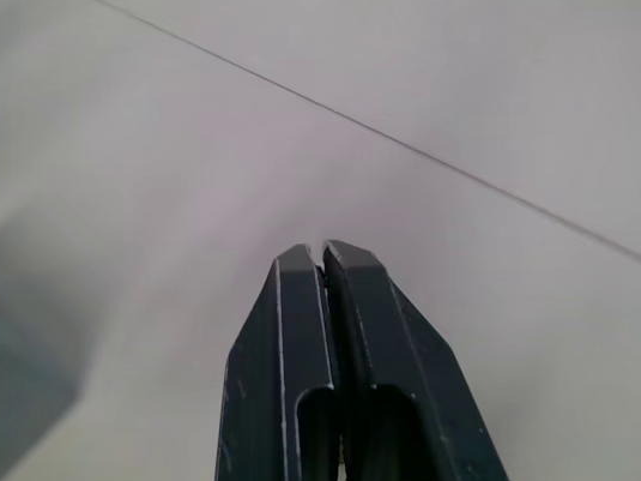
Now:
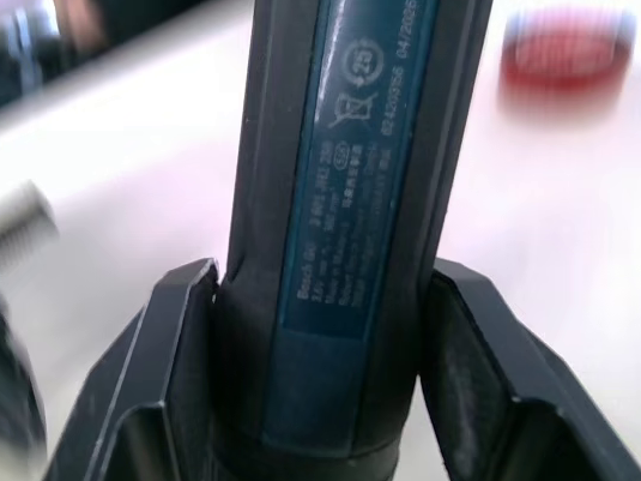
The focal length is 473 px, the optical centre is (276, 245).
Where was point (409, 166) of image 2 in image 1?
moved
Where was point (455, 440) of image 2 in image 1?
on the gripper
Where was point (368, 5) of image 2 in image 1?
moved
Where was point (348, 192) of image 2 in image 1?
moved
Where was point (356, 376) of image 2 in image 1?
moved
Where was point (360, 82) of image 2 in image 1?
moved
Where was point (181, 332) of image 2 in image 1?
on the gripper
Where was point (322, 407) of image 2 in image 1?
moved
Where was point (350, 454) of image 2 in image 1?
moved
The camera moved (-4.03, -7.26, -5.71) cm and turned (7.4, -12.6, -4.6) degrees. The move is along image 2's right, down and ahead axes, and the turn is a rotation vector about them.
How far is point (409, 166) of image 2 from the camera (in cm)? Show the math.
Match in image 1: it moved, so can't triangulate
Depth: about 6.6 cm
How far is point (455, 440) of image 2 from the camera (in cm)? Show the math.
Match in image 1: it moves with the camera, so can't triangulate
Depth: about 6.9 cm
